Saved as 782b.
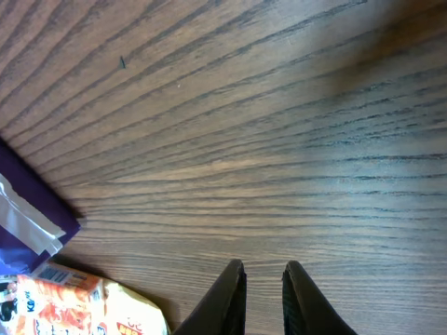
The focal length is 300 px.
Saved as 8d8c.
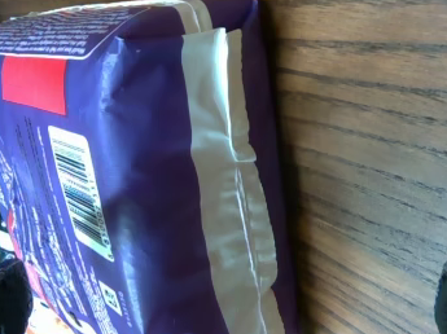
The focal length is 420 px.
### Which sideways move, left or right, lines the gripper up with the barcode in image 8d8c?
left

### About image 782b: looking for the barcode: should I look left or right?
left

